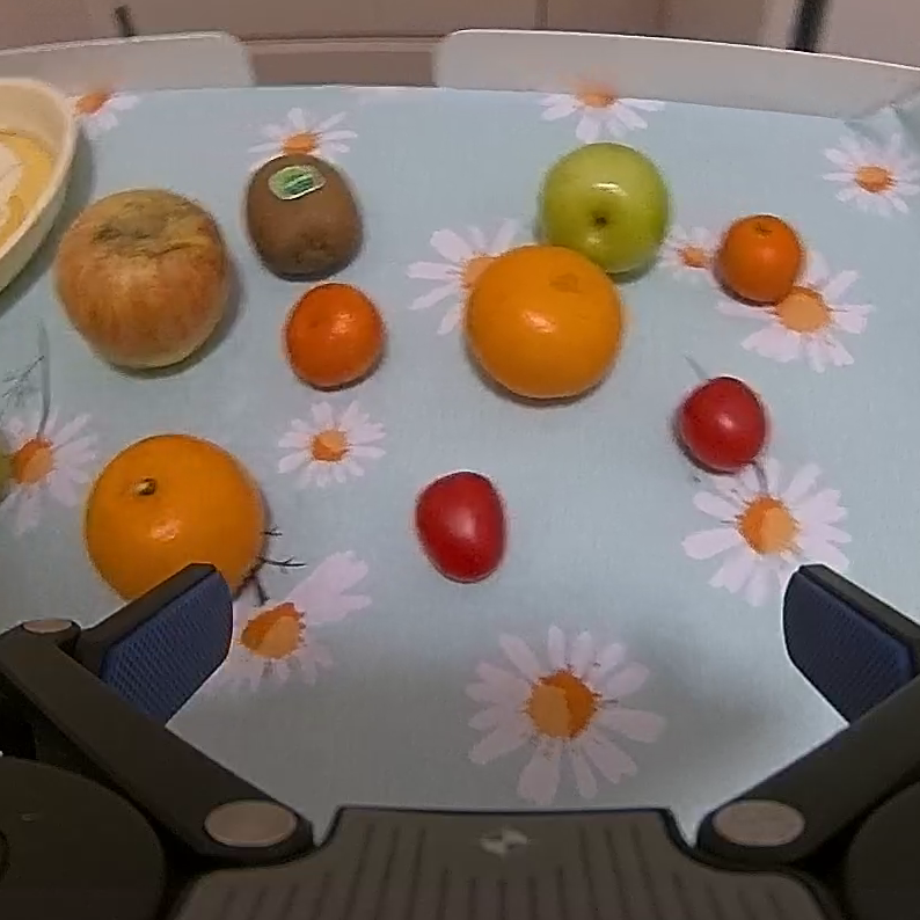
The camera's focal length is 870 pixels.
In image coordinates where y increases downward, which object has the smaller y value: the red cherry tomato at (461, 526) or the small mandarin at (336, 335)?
the small mandarin

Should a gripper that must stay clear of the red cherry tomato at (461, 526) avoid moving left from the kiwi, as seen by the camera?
no

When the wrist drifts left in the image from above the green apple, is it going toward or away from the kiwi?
toward

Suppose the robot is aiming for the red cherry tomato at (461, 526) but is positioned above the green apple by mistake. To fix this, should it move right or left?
left

